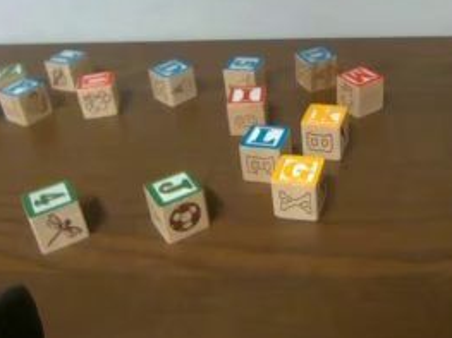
1. Am I right that the block at 176,193 is wider than 0.05 m?
no
2. Estimate how far from the lens the block at 176,193 is. Measure in meters. Answer in a sentence.
I'd say 0.349 m.
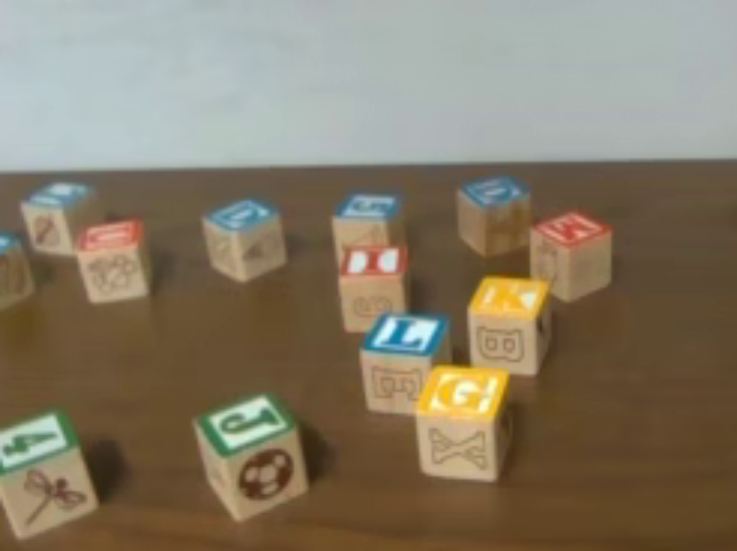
3. Estimate how far from the lens the block at 250,432 is. Measure in meters. Answer in a sentence.
I'd say 0.349 m.
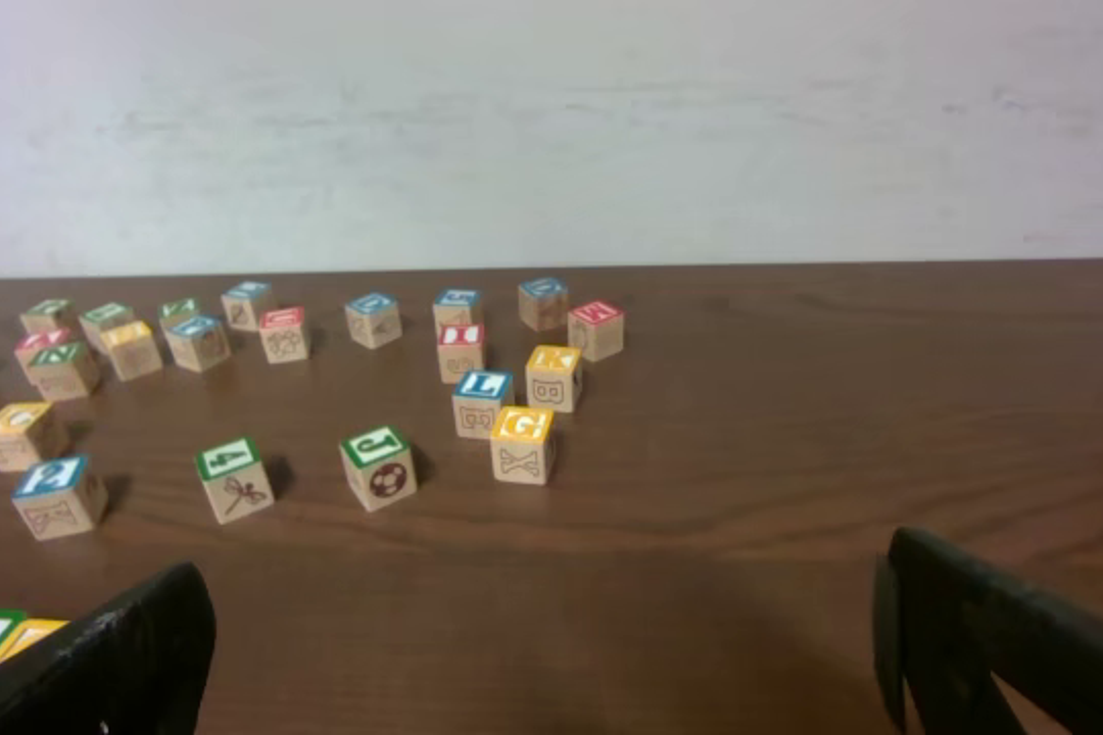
4. Estimate how far from the lens the block at 376,462 is. Measure in meters. Answer in a sentence.
I'd say 0.343 m.
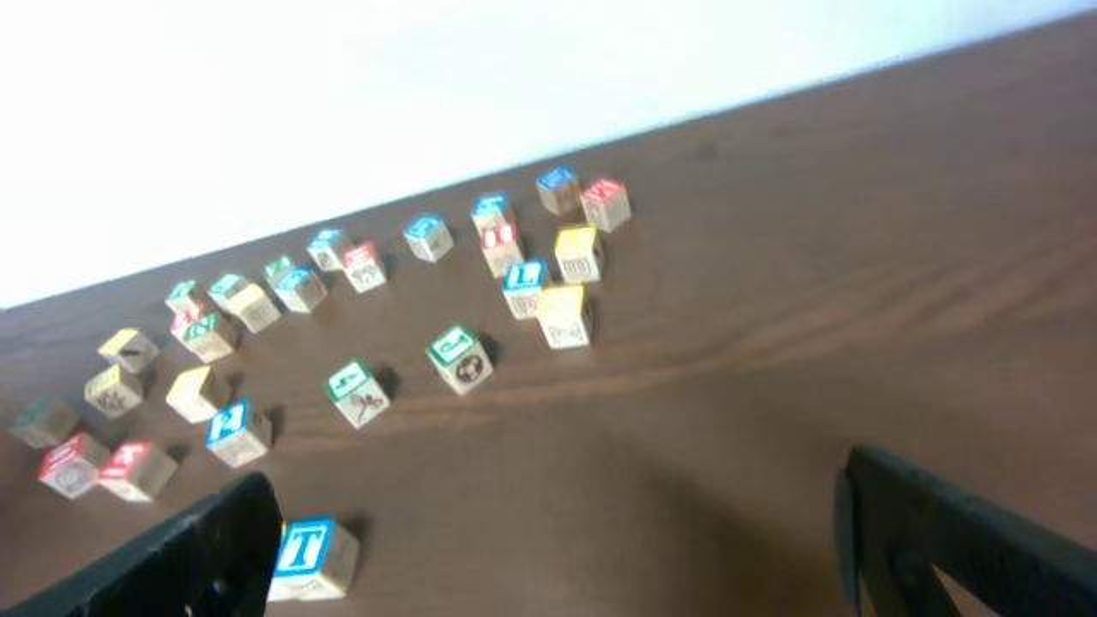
5. Estimate how far from the lens the block at 458,357 is. Measure in meters. Answer in a sentence.
I'd say 0.371 m.
